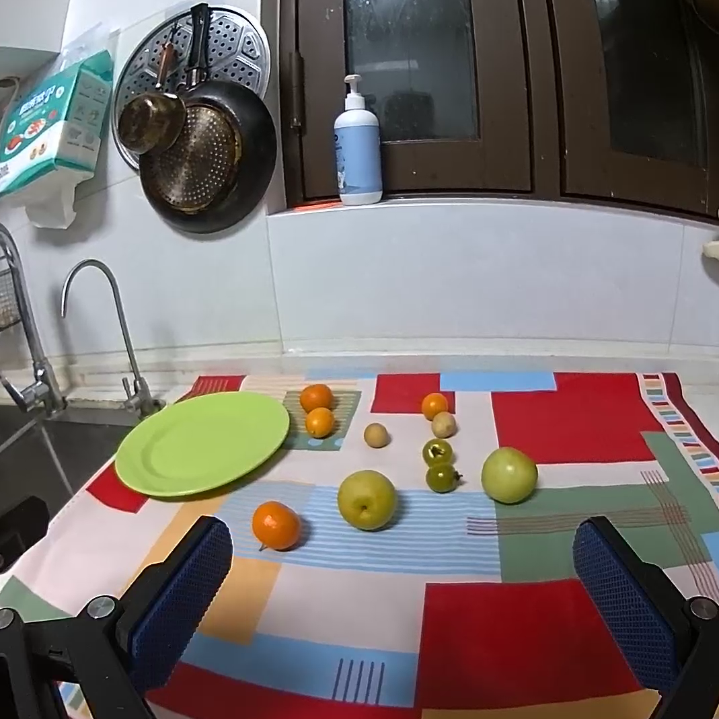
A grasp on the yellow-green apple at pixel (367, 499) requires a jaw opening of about 4.9 centimetres.
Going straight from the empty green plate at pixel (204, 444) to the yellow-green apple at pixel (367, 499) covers 24.9 centimetres.
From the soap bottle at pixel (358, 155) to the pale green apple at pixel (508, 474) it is 42.9 centimetres.
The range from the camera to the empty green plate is 45.1 centimetres.
